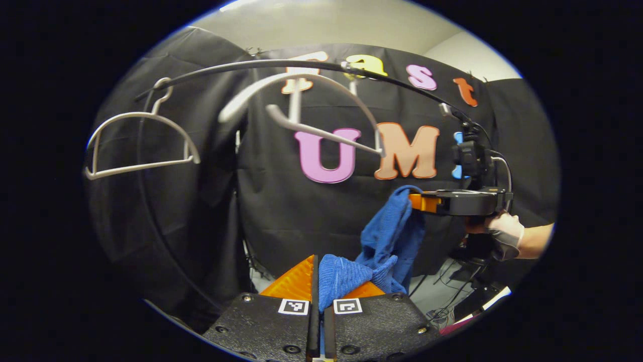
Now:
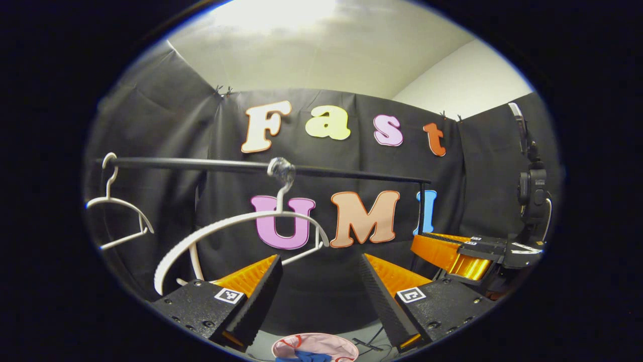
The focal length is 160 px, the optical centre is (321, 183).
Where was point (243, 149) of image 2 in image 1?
[284, 91]
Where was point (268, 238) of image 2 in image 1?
[312, 172]
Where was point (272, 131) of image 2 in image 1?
[312, 74]
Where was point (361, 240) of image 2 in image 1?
[405, 173]
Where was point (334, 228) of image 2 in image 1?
[379, 158]
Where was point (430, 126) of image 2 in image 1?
[460, 80]
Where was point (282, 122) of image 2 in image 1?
[321, 67]
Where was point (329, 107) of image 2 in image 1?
[363, 56]
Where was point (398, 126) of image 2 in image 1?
[430, 75]
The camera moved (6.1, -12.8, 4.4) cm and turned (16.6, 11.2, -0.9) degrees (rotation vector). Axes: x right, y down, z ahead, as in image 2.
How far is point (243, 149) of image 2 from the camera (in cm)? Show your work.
Match in image 1: (284, 91)
Lens distortion: too large to triangulate
Depth by eye: about 70.6 cm
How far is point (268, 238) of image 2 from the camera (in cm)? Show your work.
Match in image 1: (312, 172)
Lens distortion: too large to triangulate
Depth by eye: about 63.9 cm
